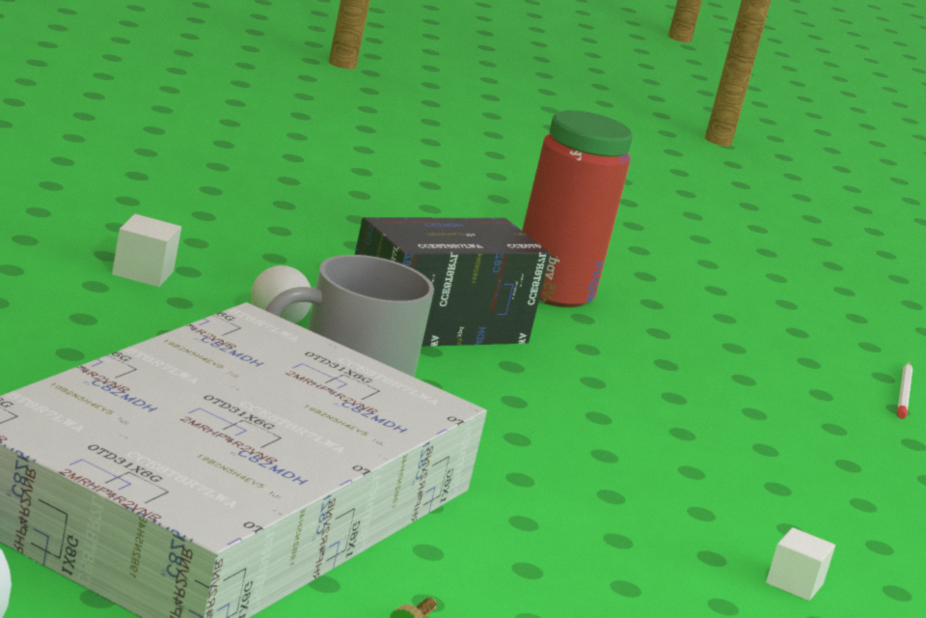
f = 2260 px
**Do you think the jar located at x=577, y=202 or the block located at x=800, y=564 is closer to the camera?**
the block

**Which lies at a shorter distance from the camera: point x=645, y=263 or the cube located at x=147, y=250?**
the cube located at x=147, y=250

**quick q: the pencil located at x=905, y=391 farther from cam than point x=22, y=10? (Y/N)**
N

